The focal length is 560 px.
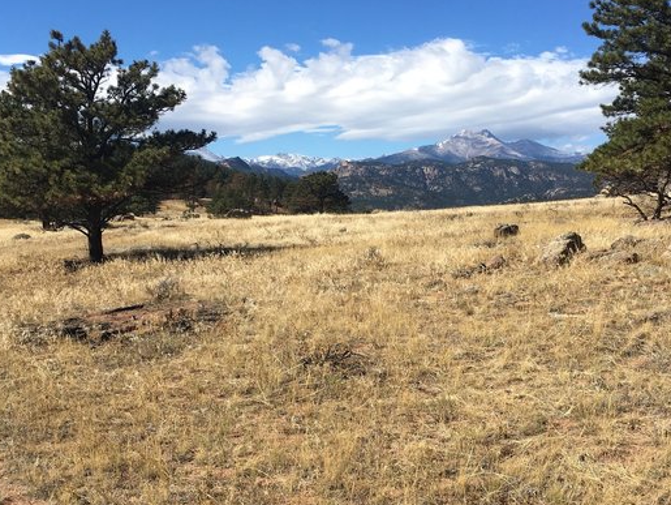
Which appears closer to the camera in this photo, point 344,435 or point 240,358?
point 344,435

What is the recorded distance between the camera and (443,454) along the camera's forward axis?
5.75m

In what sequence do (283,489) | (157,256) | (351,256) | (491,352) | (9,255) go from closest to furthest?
(283,489), (491,352), (351,256), (157,256), (9,255)

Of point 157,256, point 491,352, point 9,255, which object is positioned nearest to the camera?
point 491,352

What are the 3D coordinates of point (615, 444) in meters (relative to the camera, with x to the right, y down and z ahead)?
(2.95, 2.02, 5.60)

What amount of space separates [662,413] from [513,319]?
3.92m

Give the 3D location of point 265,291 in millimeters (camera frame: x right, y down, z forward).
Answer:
(-1749, 1012, 14037)

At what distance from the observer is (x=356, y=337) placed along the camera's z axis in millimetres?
9824

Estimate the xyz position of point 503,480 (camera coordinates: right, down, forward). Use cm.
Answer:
(162, 221, 516)

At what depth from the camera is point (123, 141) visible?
25.0 metres

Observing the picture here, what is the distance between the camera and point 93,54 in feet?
76.9

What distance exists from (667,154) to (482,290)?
43.0 feet

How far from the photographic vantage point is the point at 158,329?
11015 mm

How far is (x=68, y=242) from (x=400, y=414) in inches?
1386

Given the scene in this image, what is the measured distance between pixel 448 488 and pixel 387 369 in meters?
3.17

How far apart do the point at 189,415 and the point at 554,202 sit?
4640 centimetres

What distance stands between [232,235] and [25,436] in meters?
28.3

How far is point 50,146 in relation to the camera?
23.2 m

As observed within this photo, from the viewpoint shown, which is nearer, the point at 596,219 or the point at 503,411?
the point at 503,411

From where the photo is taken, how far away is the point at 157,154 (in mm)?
22985

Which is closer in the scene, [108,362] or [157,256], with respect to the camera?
[108,362]

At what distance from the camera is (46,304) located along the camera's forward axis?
1456 cm

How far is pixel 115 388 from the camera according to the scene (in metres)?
8.24
